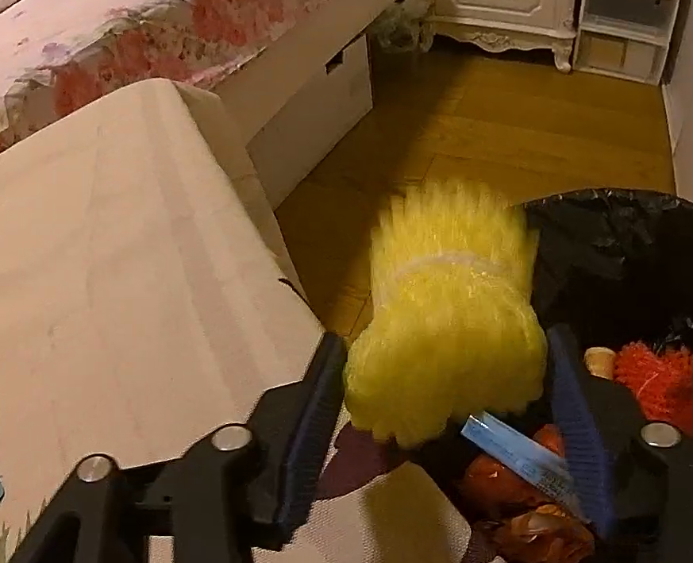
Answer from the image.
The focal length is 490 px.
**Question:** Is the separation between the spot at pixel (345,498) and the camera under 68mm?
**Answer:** No

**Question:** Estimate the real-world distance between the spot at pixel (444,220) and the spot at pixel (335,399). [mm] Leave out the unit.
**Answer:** 54

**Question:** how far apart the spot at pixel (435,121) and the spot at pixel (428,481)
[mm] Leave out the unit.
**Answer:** 1262

